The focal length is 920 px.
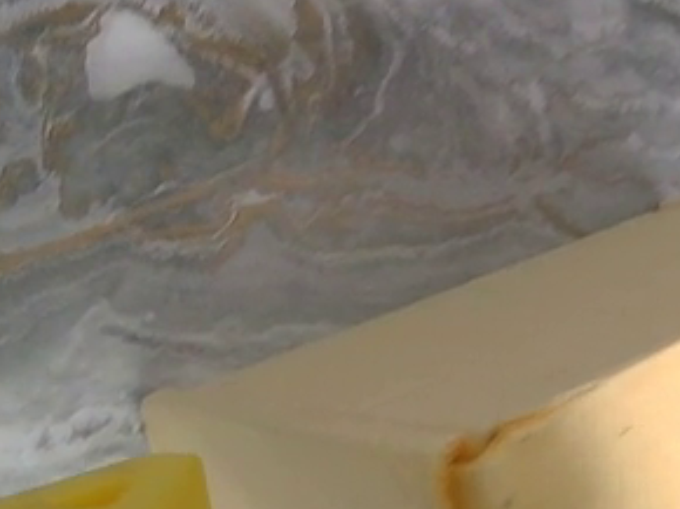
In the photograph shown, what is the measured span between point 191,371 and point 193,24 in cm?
7.1

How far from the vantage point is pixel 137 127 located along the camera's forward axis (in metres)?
0.187

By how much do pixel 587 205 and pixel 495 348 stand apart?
114 millimetres

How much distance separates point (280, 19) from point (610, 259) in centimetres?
9.0

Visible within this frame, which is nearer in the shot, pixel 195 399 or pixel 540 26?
pixel 195 399

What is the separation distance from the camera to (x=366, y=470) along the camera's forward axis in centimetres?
10.9

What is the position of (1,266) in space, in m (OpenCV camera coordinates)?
(-0.060, 0.002, 0.174)

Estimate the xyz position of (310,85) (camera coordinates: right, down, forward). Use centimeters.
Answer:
(-0.6, -3.8, 20.6)

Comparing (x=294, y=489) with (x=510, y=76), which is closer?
(x=294, y=489)

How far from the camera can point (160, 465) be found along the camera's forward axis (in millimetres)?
90

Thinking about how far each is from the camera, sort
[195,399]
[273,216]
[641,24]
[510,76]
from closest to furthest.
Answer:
[195,399]
[273,216]
[510,76]
[641,24]

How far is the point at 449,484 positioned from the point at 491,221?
136 mm

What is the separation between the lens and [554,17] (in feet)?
0.795

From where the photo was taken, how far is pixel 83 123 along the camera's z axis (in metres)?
0.182

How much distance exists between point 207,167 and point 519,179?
8.2 cm

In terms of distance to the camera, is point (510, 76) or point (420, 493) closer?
point (420, 493)

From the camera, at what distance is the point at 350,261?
20.7 cm

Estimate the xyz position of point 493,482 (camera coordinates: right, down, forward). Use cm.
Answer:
(1.6, 2.3, 9.6)

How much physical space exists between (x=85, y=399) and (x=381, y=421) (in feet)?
0.268

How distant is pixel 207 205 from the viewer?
19.3cm

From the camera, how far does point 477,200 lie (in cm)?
22.5

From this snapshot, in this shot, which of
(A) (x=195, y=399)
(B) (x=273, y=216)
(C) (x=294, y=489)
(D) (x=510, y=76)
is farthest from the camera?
(D) (x=510, y=76)

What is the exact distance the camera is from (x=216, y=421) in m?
0.151
